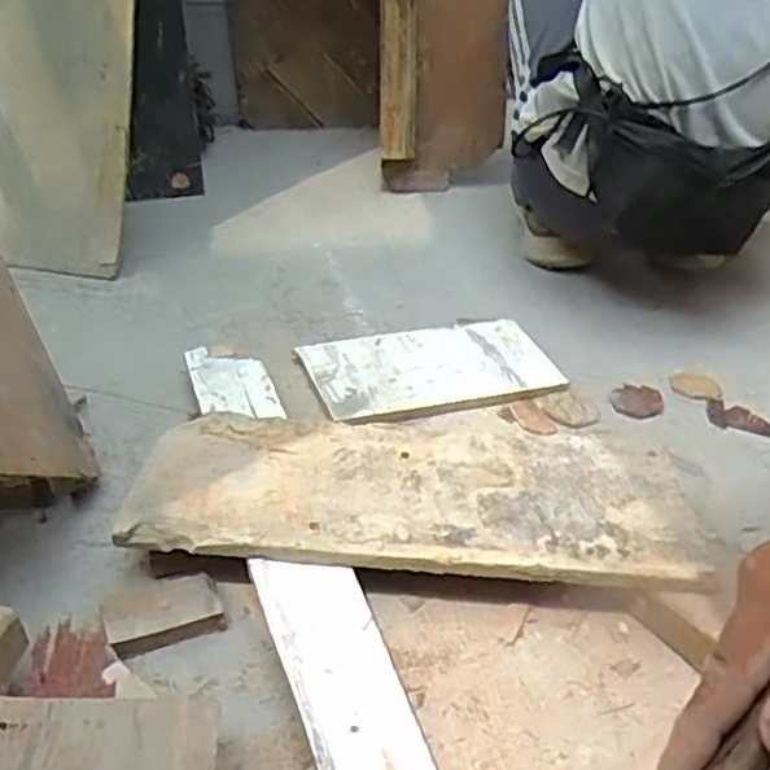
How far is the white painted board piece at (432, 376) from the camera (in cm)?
96.9
